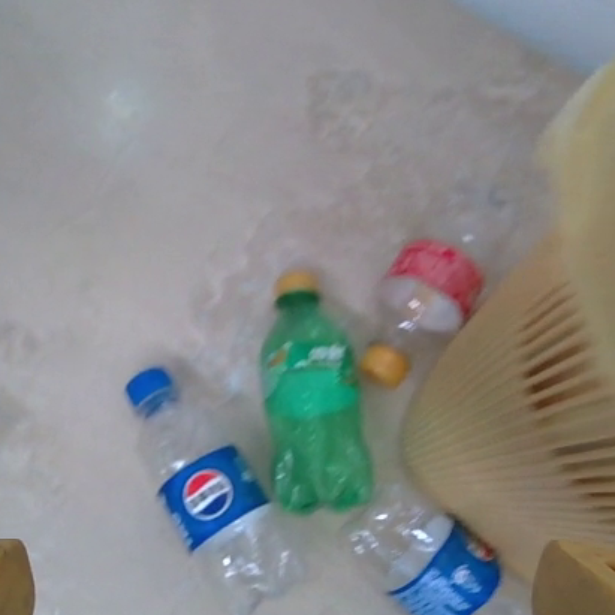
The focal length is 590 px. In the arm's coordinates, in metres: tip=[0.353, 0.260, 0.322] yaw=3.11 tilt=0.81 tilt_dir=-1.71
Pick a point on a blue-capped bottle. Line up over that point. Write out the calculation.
Blue-capped bottle: at (226, 552)
Where the gripper would land: (234, 565)
Error right in the image ~ -0.004 m
Error up in the image ~ 0.007 m
Image right, in the arm's axes = (cos(yaw), sin(yaw)) = (cos(3.11), sin(3.11)) = (-1.000, 0.032)
Image up, in the arm's axes = (-sin(yaw), cos(yaw)) = (-0.032, -1.000)
Move = error right * image right + error up * image up = -0.004 * (-1.000, 0.032) + 0.007 * (-0.032, -1.000) = (0.004, -0.007) m
Goal = tip + move = (0.353, 0.260) + (0.004, -0.007) = (0.357, 0.253) m
Distance to move = sqrt(0.004**2 + (-0.007)**2) = 0.008 m
Lined up before the move (within 0.02 m)? 0.008 < 0.02, so yes
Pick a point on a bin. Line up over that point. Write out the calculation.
Bin: at (582, 434)
Where the gripper would land: (234, 565)
Error right in the image ~ 0.105 m
Error up in the image ~ 0.039 m
Image right, in the arm's axes = (cos(yaw), sin(yaw)) = (cos(3.11), sin(3.11)) = (-1.000, 0.032)
Image up, in the arm's axes = (-sin(yaw), cos(yaw)) = (-0.032, -1.000)
Move = error right * image right + error up * image up = 0.105 * (-1.000, 0.032) + 0.039 * (-0.032, -1.000) = (-0.106, -0.036) m
Goal = tip + move = (0.353, 0.260) + (-0.106, -0.036) = (0.247, 0.224) m
Distance to move = sqrt((-0.106)**2 + (-0.036)**2) = 0.112 m
Lined up before the move (within 0.02 m)? 0.112 >= 0.02, so no
